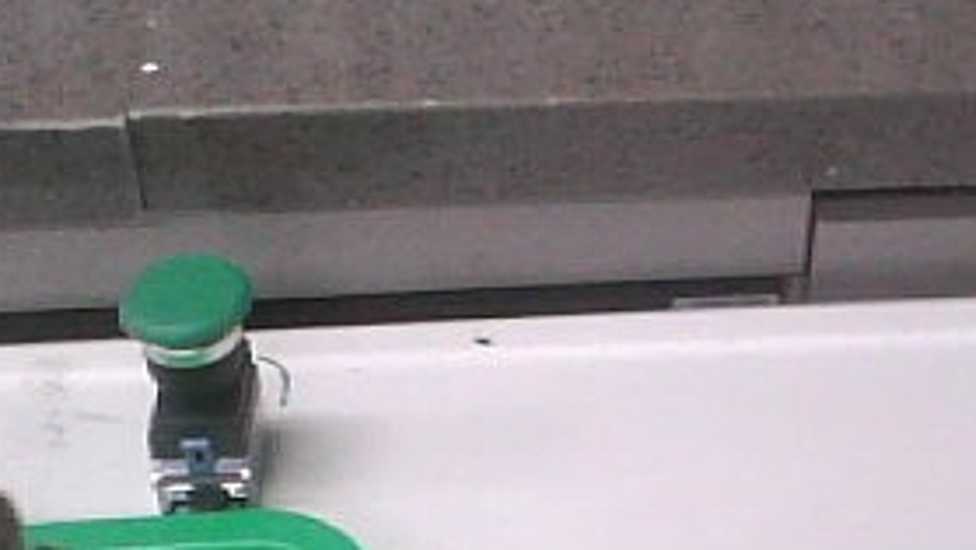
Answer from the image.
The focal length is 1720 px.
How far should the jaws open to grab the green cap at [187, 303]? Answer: Approx. 0.04 m
